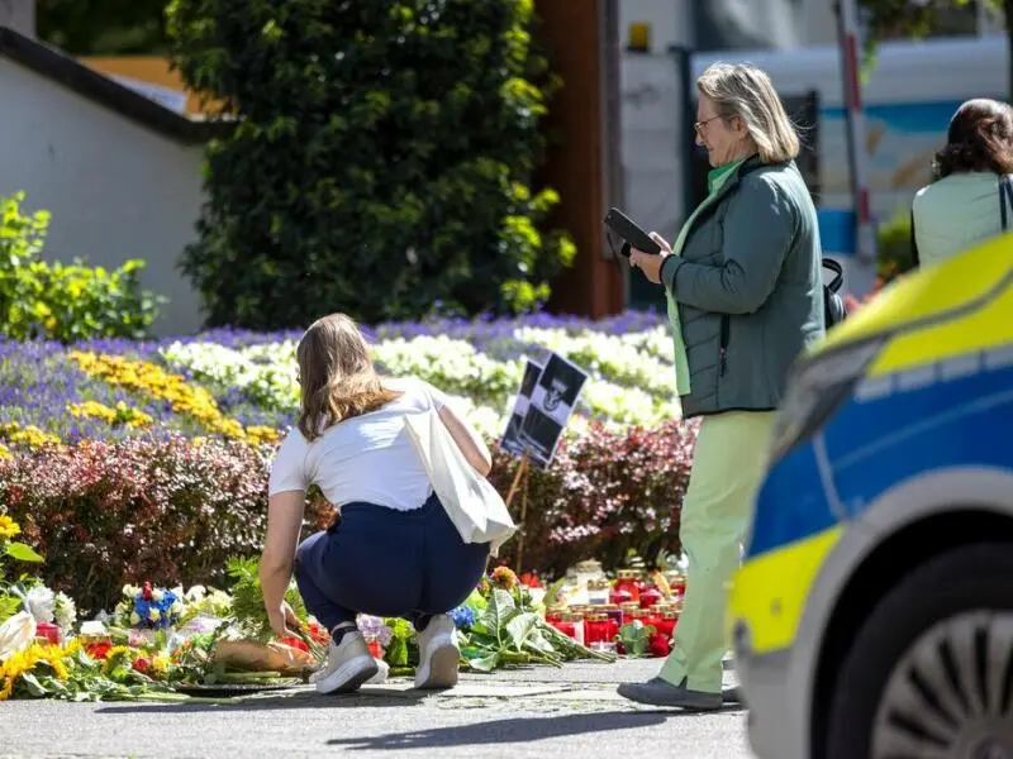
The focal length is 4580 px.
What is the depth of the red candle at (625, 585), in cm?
1918.7
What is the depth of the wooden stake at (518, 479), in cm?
1844.5
